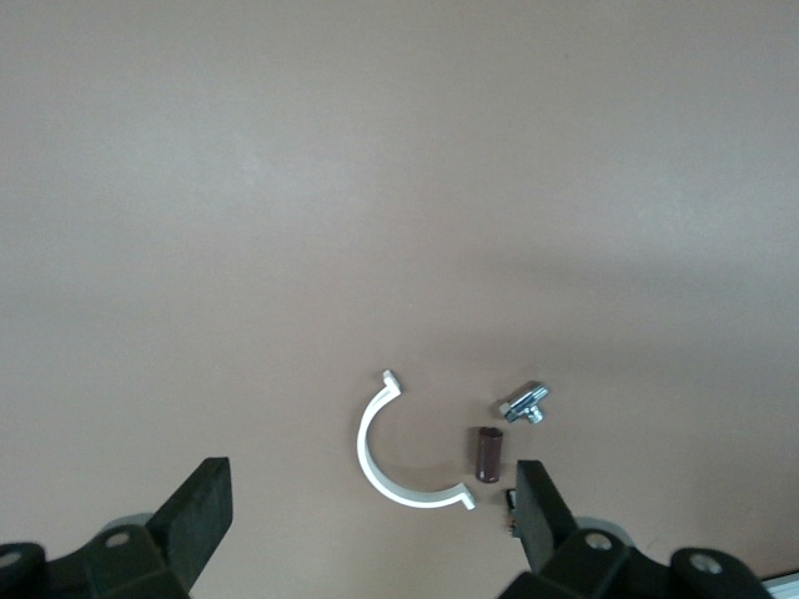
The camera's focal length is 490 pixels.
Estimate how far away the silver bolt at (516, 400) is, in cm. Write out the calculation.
True size ≈ 4.7 cm
Endpoints: (500, 400), (540, 402)
Size in pixels = √((540 - 500)² + (402 - 400)²) = 40 px
Distance from the camera = focal length · true size / size in pixels = 490 · 4.7 / 40 = 57.6 cm
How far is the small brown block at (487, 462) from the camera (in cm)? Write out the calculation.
True size ≈ 6.8 cm
Endpoints: (486, 483), (490, 427)
Size in pixels = √((490 - 486)² + (483 - 427)²) = 56 px
Distance from the camera = focal length · true size / size in pixels = 490 · 6.8 / 56 = 59.5 cm
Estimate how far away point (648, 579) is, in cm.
10.1
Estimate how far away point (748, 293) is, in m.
0.56
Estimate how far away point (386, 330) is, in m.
0.58
